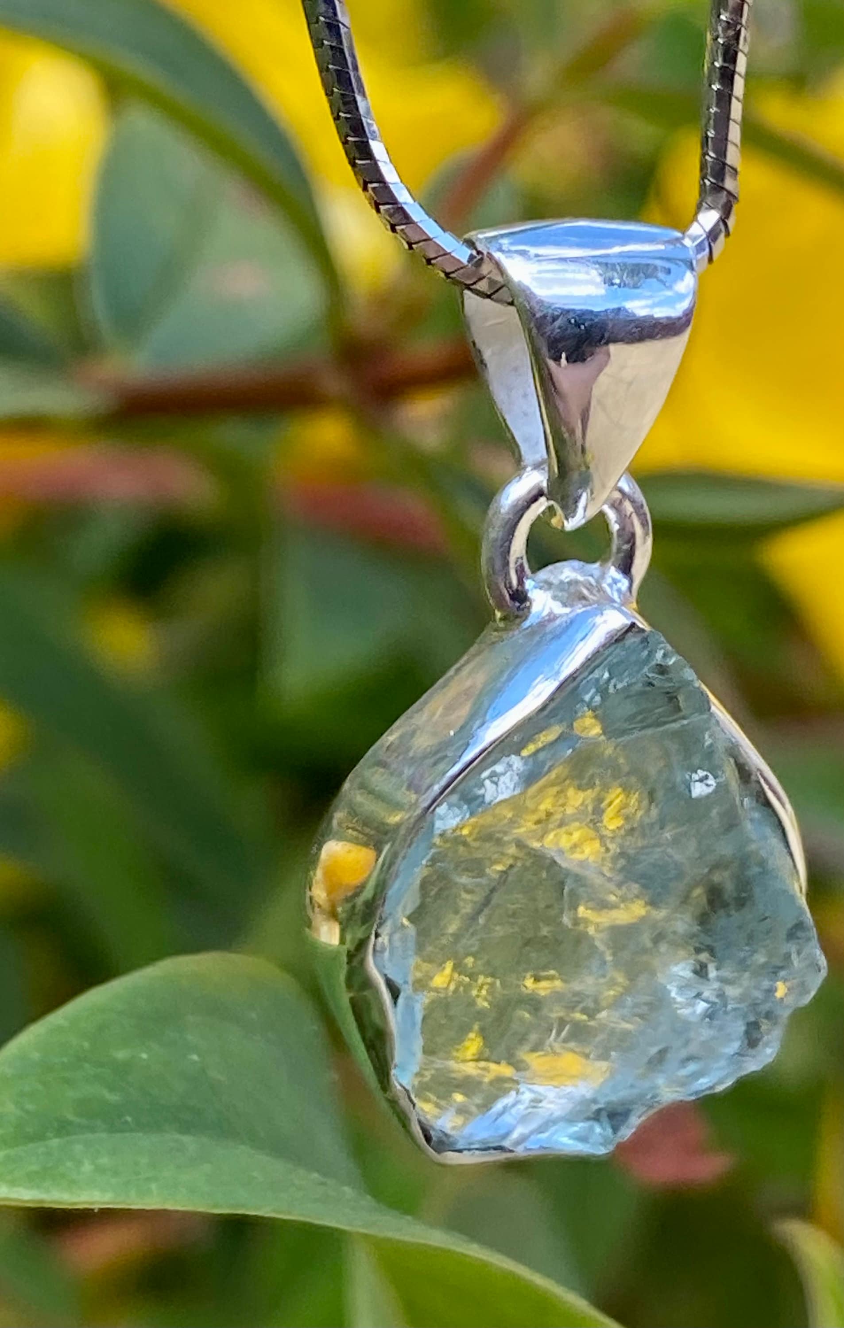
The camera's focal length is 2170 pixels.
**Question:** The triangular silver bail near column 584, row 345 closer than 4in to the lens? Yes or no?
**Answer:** Yes

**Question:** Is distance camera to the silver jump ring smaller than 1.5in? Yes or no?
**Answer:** No

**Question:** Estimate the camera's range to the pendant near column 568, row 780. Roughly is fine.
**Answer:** 2in or so.

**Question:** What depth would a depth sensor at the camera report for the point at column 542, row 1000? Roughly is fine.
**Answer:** I'd estimate 2in.

